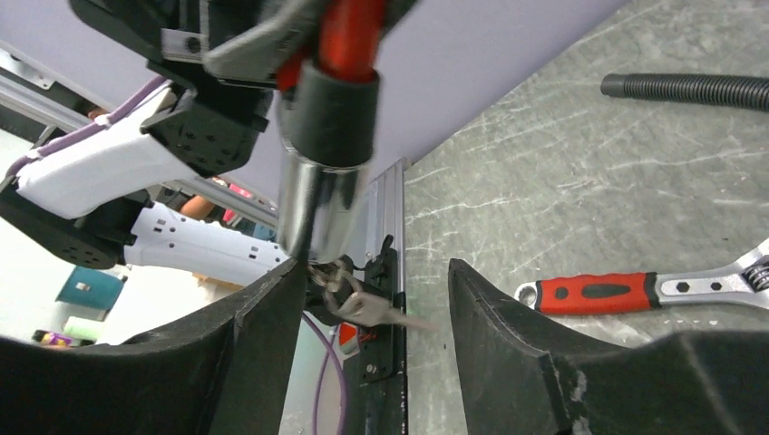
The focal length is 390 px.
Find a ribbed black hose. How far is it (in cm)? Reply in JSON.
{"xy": [689, 88], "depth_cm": 36.3}
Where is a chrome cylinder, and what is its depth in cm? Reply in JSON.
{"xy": [317, 208], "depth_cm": 11.2}
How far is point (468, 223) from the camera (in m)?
0.537
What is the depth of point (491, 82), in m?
0.612
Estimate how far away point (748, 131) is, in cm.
32.9
